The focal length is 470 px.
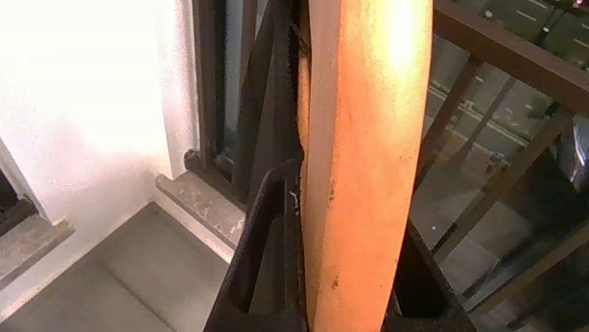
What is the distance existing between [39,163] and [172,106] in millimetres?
348

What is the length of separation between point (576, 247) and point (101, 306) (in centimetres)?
129.9

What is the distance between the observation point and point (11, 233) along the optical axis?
1.24 metres

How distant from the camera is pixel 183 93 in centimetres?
120.8

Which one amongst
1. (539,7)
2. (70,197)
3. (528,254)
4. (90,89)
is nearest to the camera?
(539,7)

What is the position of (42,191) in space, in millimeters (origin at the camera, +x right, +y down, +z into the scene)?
(-631, 64, 1156)

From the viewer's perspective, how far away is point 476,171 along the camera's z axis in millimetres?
771

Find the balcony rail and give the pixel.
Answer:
(575, 96)

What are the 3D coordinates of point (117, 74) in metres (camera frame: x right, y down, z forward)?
(-0.396, -0.204, 1.052)

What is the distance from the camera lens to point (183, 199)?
1.38 m

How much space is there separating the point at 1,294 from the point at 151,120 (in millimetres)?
646

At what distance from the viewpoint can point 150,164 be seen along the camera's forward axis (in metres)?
1.40

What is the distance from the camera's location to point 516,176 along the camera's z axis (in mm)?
718

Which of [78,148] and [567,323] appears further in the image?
[78,148]

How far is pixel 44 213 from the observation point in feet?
4.06

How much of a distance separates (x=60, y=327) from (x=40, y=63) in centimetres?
87.7

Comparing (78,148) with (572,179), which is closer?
(572,179)

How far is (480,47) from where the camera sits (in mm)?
582

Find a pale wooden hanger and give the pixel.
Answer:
[367,109]
